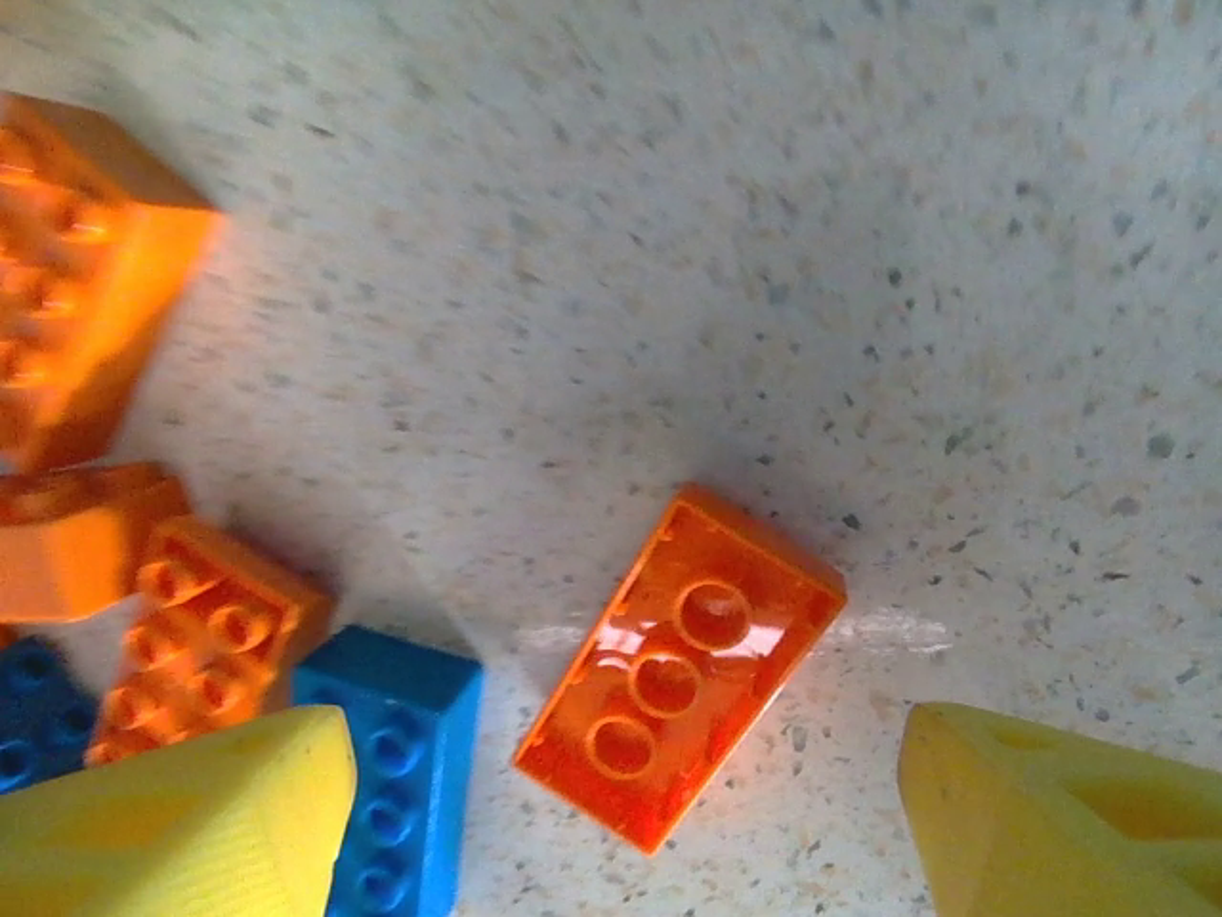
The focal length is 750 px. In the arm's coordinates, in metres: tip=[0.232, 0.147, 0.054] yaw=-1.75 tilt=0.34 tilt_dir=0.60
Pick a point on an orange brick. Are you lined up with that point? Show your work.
Orange brick: pixel (680, 669)
Going straight down, the gripper lands at: (674, 625)
Gap right in the image ~ 0.001 m
Gap up in the image ~ -0.009 m
Image right, in the arm's axes = (cos(yaw), sin(yaw)) = (cos(-1.75), sin(-1.75)) = (-0.178, -0.984)
Image up, in the arm's axes = (-sin(yaw), cos(yaw)) = (0.984, -0.178)
Move = gap right * image right + gap up * image up = 0.001 * (-0.178, -0.984) + (-0.009) * (0.984, -0.178) = (-0.009, 0.001) m
New position = tip + move = (0.232, 0.147) + (-0.009, 0.001) = (0.223, 0.148) m
Length of the move = sqrt((-0.009)**2 + 0.001**2) = 0.009 m
Lined up (within 0.02 m)? 0.009 < 0.02, so yes
